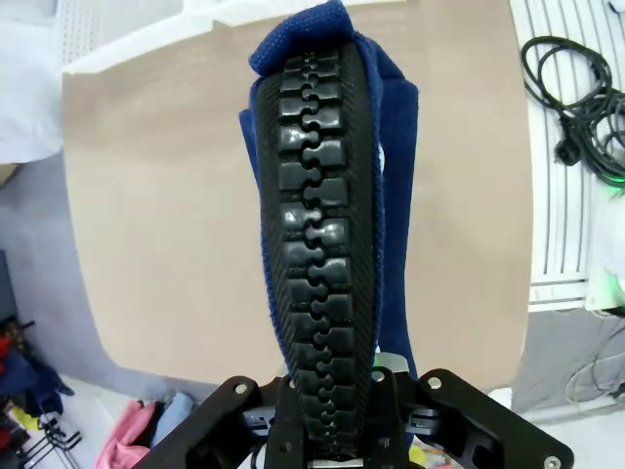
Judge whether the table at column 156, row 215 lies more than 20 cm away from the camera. Yes
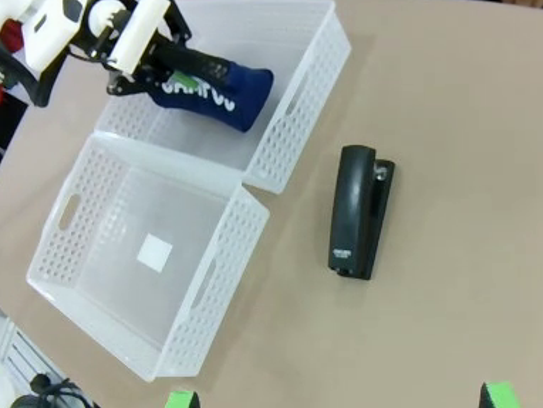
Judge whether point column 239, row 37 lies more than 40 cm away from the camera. Yes
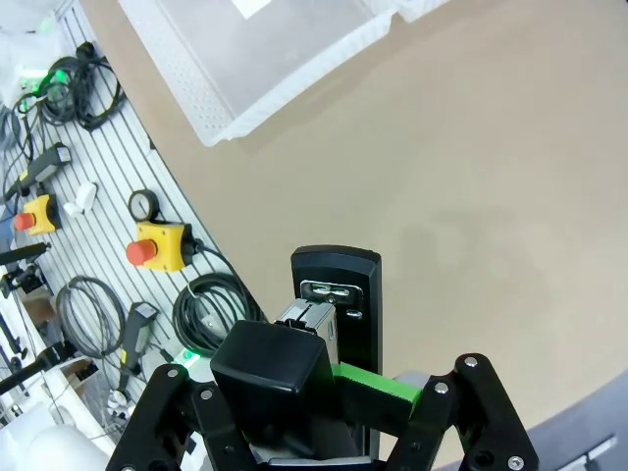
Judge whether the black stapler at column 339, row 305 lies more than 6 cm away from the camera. Yes
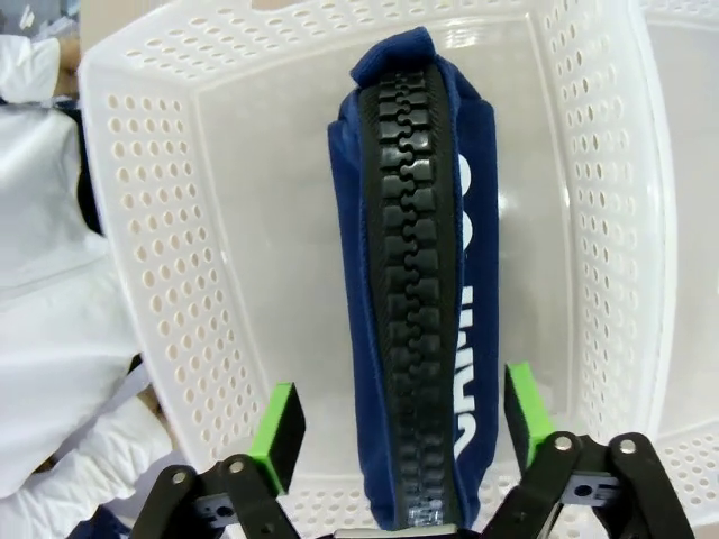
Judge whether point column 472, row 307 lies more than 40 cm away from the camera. No
